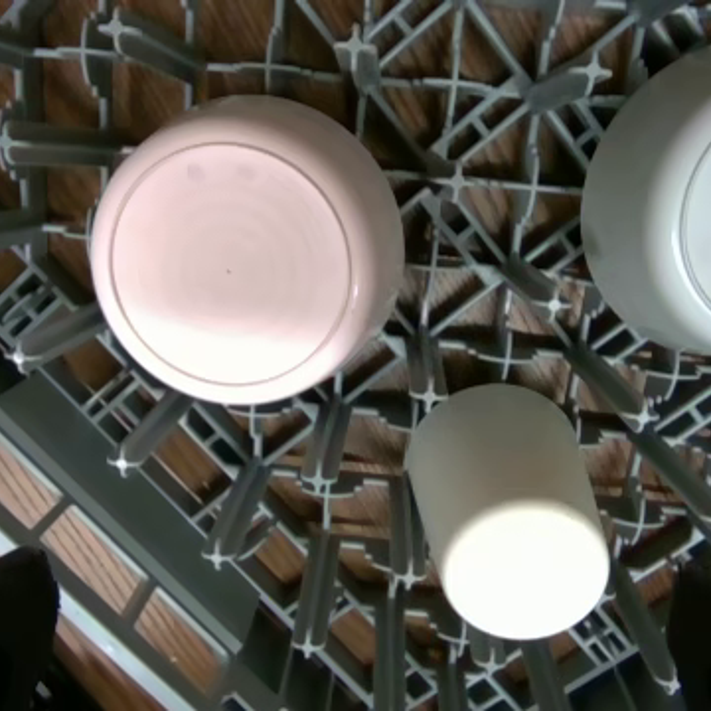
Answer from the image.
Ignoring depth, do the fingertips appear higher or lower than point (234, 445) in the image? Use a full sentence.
In the image, the fingertips appear lower than point (234, 445).
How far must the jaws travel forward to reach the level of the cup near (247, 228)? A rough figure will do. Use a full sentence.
Along the tool axis, the cup near (247, 228) sits beyond the tool tip by 13 cm.
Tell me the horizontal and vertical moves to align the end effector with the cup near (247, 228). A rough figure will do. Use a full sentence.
The in-plane displacement between the gripper axis and the cup near (247, 228) amounts to 4 cm to the left and 2 cm up.
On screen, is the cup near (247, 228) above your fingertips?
Yes.
